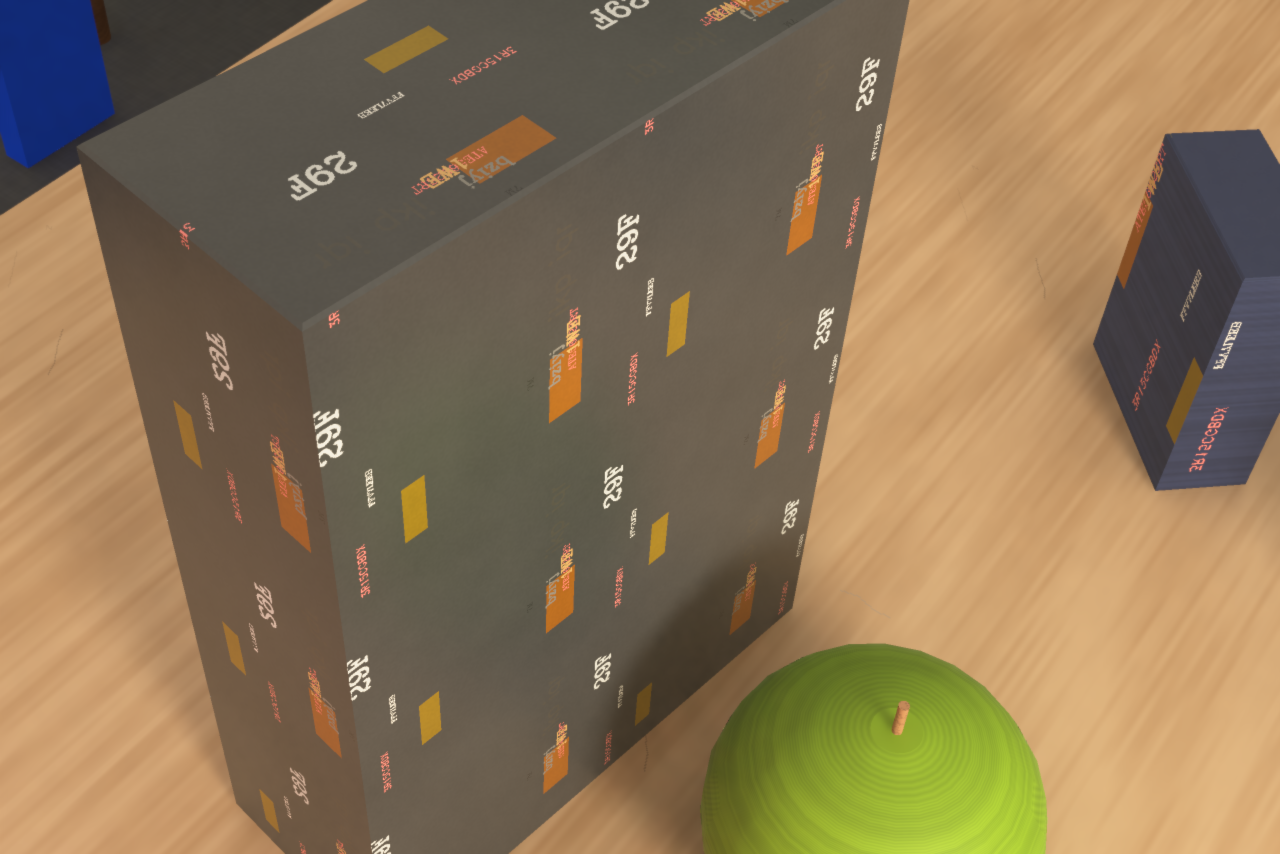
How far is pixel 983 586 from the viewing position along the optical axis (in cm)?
51.6

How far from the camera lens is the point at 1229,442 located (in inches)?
20.86

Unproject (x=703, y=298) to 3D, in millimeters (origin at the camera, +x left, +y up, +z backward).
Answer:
(-13, 26, -358)

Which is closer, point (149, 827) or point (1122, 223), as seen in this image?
point (149, 827)

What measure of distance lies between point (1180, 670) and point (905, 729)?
0.143 metres

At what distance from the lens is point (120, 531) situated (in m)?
0.514

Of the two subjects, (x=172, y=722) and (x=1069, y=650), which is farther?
(x=1069, y=650)

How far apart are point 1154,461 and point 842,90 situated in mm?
238

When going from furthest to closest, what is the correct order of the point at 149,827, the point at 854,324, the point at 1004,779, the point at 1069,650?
the point at 854,324, the point at 1069,650, the point at 149,827, the point at 1004,779

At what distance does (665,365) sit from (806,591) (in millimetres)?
167

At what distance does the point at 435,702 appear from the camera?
1.215 ft

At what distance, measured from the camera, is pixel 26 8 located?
1.720 metres

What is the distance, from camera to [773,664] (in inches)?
19.44

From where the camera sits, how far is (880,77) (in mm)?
361

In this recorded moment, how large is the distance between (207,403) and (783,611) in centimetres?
23.1

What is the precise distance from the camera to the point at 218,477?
330mm

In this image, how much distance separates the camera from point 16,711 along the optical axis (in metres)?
0.472

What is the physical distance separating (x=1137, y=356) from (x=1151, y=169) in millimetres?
129

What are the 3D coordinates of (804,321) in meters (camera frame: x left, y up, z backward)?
(-0.038, 0.024, -0.401)

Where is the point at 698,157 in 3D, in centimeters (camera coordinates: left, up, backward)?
(-1.1, 5.0, -32.5)

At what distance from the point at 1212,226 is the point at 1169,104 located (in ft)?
0.664

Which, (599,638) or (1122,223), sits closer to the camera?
(599,638)

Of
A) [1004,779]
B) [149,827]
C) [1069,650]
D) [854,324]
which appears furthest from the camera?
[854,324]
